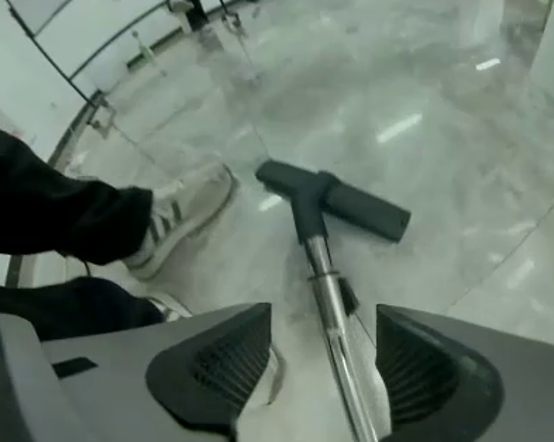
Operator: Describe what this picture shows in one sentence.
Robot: A gripper's view looks down at a shiny metal tube with a dark T-shaped end on a glossy floor, next to a person's legs and shoes.
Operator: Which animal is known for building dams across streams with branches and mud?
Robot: Beavers are known for building dams with branches and mud.
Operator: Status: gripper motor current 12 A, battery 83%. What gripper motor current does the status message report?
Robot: 12 A
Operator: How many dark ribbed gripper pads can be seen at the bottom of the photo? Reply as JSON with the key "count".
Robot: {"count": 2}
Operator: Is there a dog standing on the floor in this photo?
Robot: No, there is no dog in the photo.
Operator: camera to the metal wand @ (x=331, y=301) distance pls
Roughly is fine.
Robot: 23 centimeters
